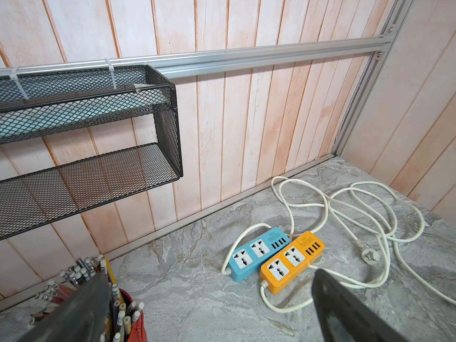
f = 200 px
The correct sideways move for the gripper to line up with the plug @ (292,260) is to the right.
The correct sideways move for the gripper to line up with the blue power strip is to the right.
